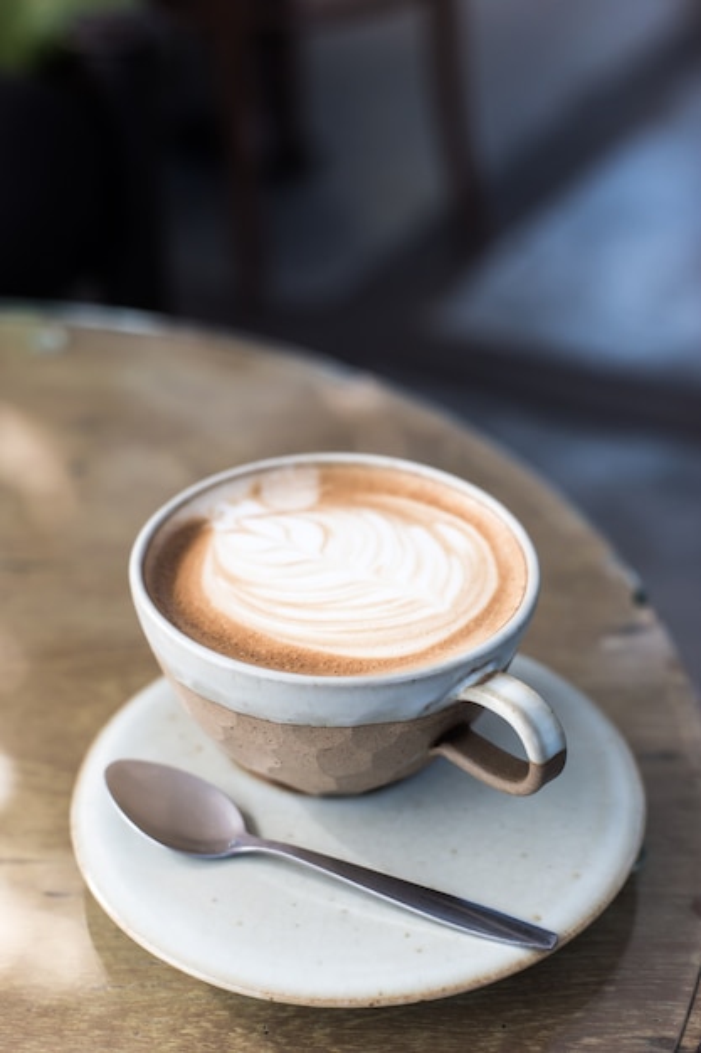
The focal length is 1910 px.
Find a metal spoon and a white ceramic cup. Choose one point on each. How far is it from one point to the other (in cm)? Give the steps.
Metal spoon: pixel (226, 835), depth ≈ 50.4 cm
White ceramic cup: pixel (368, 702), depth ≈ 47.4 cm
Difference across the image ≈ 5.3 cm
Depth difference = 50.4 − 47.4 = 3.0 cm
Distance = √(difference across the image² + depth difference²) = √(5.3² + 3.0²) = 6.1 cm
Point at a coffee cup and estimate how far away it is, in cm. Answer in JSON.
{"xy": [345, 621], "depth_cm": 50.8}
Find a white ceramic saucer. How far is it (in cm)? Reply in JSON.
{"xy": [374, 830], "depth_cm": 51.2}
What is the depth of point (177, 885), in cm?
49.2
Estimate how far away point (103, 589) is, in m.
0.642
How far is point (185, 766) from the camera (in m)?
0.533
